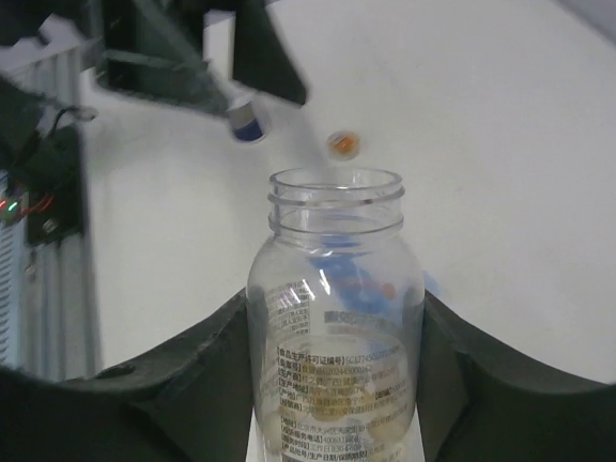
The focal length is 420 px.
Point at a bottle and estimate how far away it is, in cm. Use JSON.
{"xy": [335, 289], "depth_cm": 10.4}
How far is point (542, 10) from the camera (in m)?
0.602
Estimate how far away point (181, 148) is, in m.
0.555
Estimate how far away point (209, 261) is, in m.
0.456
